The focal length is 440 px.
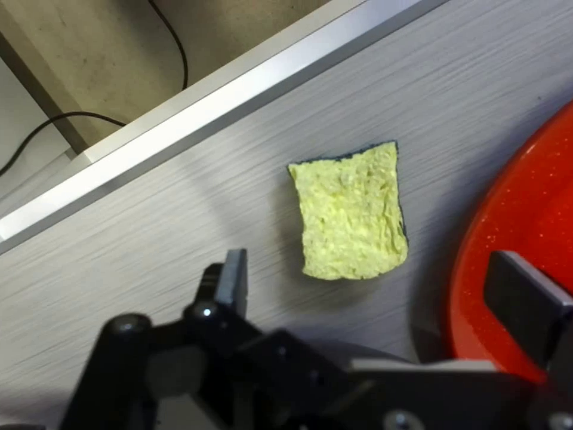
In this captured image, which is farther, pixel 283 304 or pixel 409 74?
pixel 283 304

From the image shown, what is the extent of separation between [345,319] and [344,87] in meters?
0.137

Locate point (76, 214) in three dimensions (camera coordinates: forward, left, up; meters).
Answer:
(0.231, 0.112, 0.000)

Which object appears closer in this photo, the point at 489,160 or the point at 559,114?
the point at 559,114

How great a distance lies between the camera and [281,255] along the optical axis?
244mm

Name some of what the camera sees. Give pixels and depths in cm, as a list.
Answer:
- yellow-green sponge (353,215): 21.6 cm

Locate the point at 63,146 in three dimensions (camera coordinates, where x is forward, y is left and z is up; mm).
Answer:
(1053, 539, 167)

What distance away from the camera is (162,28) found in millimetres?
1028

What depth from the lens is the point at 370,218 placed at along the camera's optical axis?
0.216 metres

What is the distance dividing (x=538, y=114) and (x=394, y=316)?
0.436ft

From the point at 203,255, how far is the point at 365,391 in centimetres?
17.5

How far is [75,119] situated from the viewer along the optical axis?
111.2 centimetres

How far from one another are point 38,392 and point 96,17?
967mm

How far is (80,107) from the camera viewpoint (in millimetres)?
1107

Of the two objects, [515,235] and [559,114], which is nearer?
[559,114]

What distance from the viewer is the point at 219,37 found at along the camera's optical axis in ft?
3.432

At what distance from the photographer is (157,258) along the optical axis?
24.4 cm

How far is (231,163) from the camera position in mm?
220
